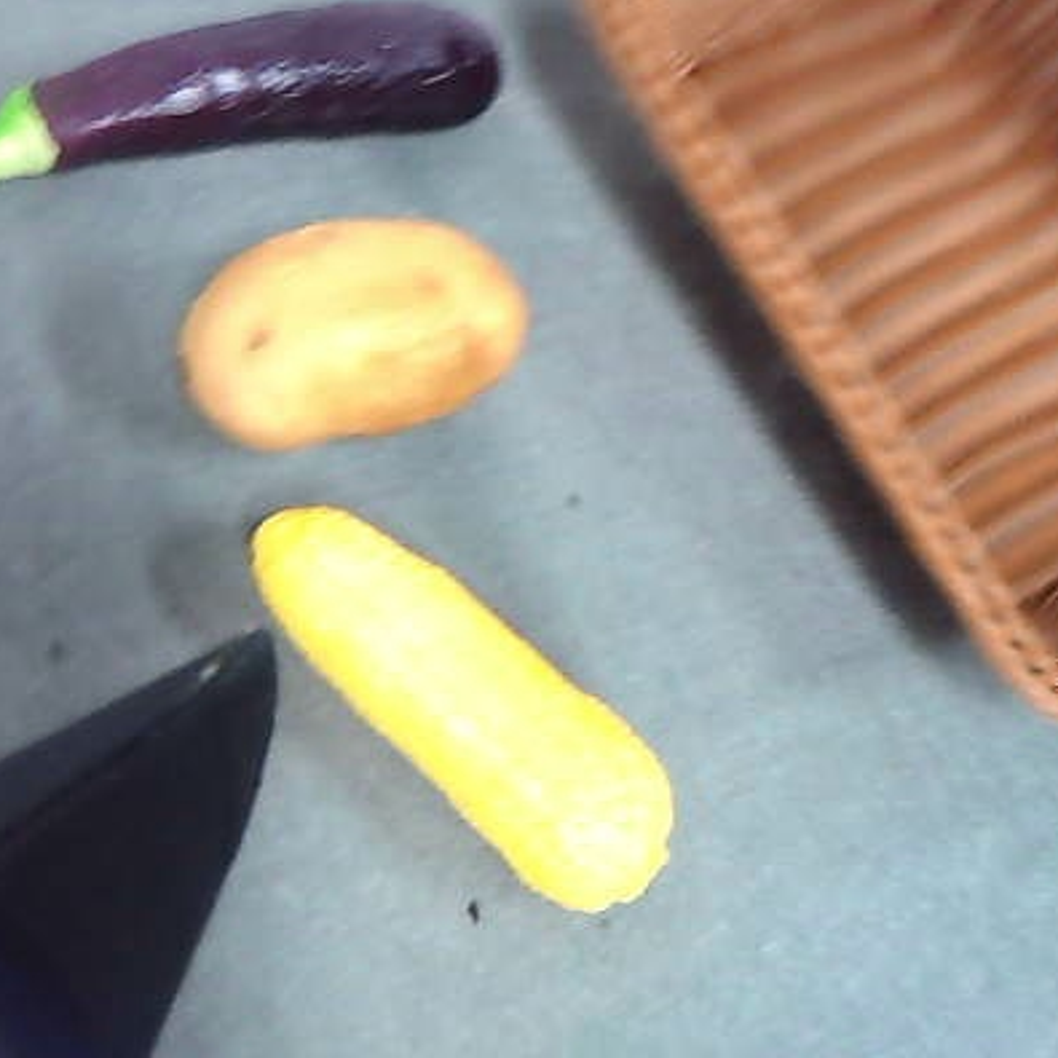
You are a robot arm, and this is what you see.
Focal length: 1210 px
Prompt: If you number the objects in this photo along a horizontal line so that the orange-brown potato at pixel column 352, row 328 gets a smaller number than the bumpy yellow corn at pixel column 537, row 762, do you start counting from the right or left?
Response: left

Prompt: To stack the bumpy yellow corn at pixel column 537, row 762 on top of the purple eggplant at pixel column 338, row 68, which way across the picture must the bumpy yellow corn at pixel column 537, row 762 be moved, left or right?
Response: left

